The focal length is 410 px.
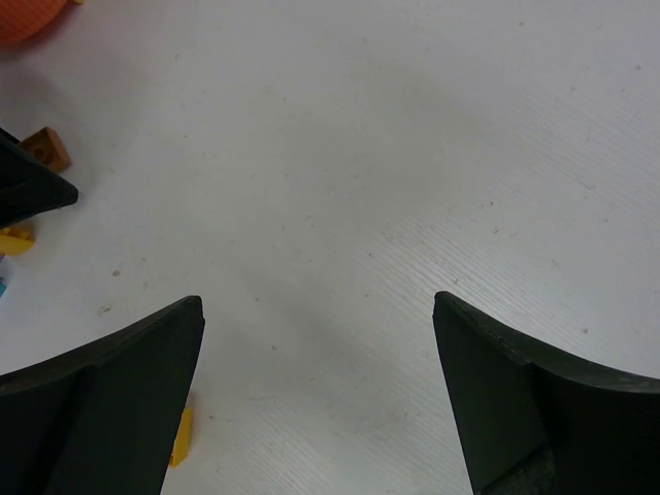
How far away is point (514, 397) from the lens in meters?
0.082

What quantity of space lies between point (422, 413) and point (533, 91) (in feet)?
0.776

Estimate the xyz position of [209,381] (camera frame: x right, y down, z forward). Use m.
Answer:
(-0.084, 0.089, 0.277)

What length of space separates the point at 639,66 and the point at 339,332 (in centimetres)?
28.2

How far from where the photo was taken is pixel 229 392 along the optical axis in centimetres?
27.5

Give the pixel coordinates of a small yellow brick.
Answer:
(180,438)

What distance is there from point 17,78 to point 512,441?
420mm

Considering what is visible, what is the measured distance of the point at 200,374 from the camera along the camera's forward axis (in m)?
0.278

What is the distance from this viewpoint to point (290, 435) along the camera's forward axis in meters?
0.268

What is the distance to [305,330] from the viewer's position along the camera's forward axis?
277 mm

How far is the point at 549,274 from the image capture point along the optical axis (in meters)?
0.269

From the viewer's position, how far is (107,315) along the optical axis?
29.1cm

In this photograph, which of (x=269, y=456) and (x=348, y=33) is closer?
(x=269, y=456)

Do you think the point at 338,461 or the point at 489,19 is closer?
the point at 338,461

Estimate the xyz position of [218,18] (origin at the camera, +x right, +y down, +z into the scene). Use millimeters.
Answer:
(-90, -184, 319)

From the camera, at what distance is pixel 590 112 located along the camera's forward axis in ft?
0.928

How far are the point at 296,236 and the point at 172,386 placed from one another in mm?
176

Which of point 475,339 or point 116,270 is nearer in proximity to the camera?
point 475,339
